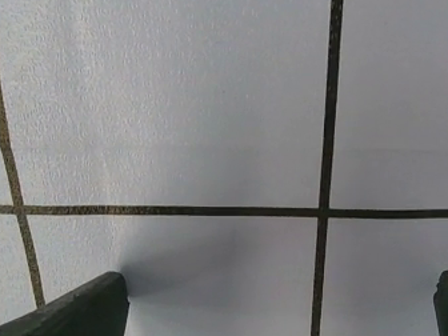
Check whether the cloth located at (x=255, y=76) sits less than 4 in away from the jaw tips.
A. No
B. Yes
B
